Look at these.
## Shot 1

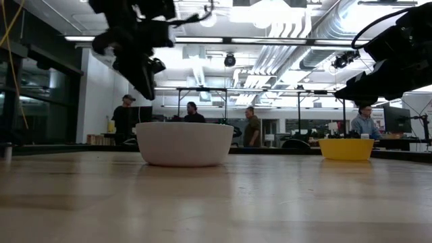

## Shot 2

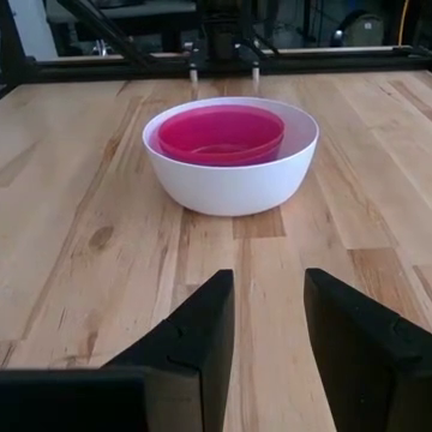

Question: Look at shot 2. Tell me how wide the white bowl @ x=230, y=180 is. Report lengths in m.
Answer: 0.138 m

